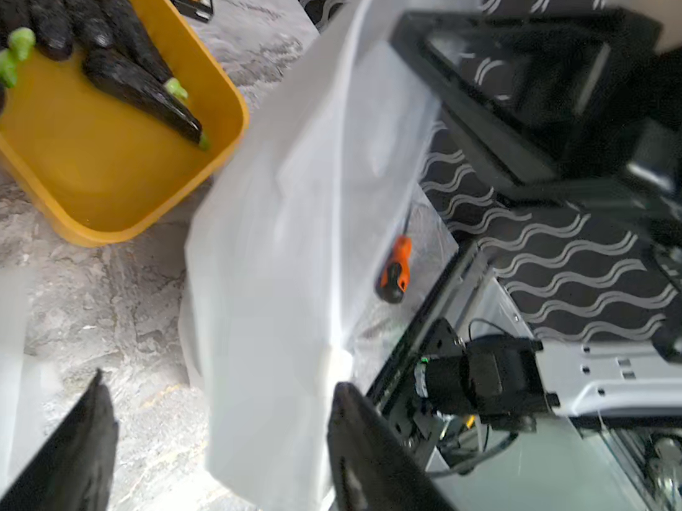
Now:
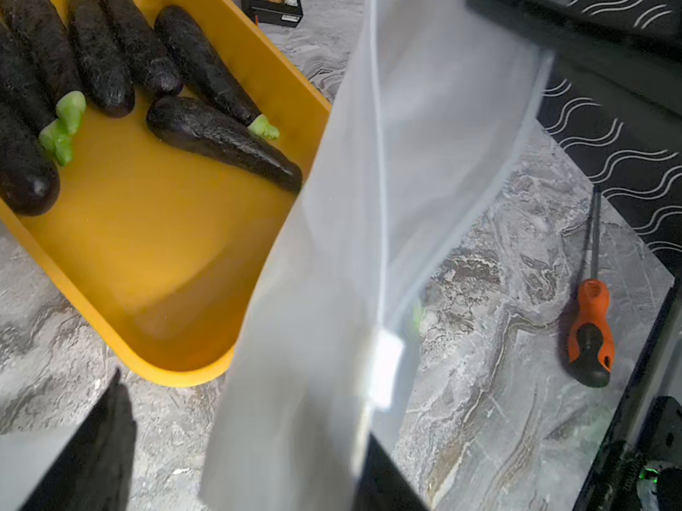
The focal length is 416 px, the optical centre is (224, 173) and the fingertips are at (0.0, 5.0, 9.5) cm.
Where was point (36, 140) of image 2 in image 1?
out of view
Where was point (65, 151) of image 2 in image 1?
[12, 76]
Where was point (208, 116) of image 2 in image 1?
[133, 70]
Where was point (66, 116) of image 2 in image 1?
[17, 46]
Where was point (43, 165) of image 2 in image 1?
out of view
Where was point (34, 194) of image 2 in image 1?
out of view
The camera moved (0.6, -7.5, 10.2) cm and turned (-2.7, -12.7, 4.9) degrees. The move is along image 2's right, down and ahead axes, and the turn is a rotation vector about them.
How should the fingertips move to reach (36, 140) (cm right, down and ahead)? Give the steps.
Match in image 1: out of view, so can't triangulate
Depth by eye ≈ 31.2 cm
Right of the camera ≈ -14.1 cm
Down from the camera ≈ -2.3 cm
Offset = (right, down, depth) − fingertips = (-14.1, -2.3, 31.2) − (0.0, 5.0, 9.5) = (-14.1, -7.3, 21.7) cm
Between the fingers? no
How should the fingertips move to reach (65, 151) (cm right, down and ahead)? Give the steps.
Match in image 1: (12, 76)
Lens distortion: small, but non-square pixels can throw off triangulation
Depth by eye ≈ 31.9 cm
Right of the camera = (x − centre x) × depth ÷ focal length = (65 − 224) × 31.9 ÷ 416 = -12.2 cm
Down from the camera = (y − centre y) × depth ÷ focal length = (151 − 173) × 31.9 ÷ 416 = -1.7 cm
Offset = (right, down, depth) − fingertips = (-12.2, -1.7, 31.9) − (0.0, 5.0, 9.5) = (-12.2, -6.7, 22.4) cm
Between the fingers? no
